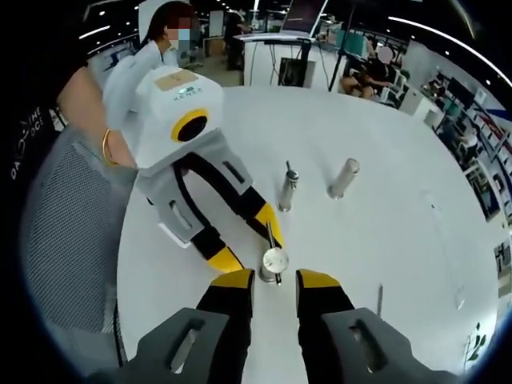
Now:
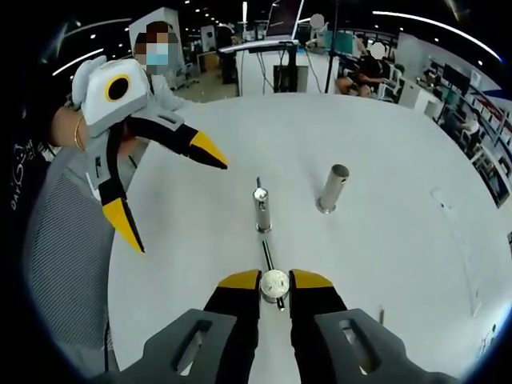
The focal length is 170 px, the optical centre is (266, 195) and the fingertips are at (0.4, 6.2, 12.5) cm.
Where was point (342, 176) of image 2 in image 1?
[353, 169]
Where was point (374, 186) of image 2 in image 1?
[376, 182]
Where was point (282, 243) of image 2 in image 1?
[298, 222]
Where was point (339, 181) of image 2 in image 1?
[351, 173]
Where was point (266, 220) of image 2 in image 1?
[288, 199]
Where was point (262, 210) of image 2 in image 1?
[290, 189]
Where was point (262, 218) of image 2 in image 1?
[283, 197]
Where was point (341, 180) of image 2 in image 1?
[352, 172]
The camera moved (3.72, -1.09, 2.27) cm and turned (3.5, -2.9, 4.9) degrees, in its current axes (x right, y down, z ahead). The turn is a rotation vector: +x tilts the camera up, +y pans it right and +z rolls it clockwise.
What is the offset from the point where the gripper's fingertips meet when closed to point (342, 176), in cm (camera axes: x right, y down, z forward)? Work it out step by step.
Match in image 1: (353, 169)
Lens distortion: too large to triangulate
Estimated depth ≈ 15.7 cm
Right of the camera ≈ 7.5 cm
Down from the camera ≈ -1.9 cm
From the fingertips = (right, down, depth) − fingertips = (7.5, -1.9, 15.7) − (0.4, 6.2, 12.5) = (7.1, -8.1, 3.2) cm
Is that point where the fingertips would close? no
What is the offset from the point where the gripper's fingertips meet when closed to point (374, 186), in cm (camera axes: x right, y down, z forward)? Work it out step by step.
Match in image 1: (376, 182)
Lens distortion: too large to triangulate
Estimated depth ≈ 22.9 cm
Right of the camera ≈ 17.1 cm
Down from the camera ≈ -1.3 cm
From the fingertips = (right, down, depth) − fingertips = (17.1, -1.3, 22.9) − (0.4, 6.2, 12.5) = (16.7, -7.5, 10.4) cm
Is that point where the fingertips would close? no
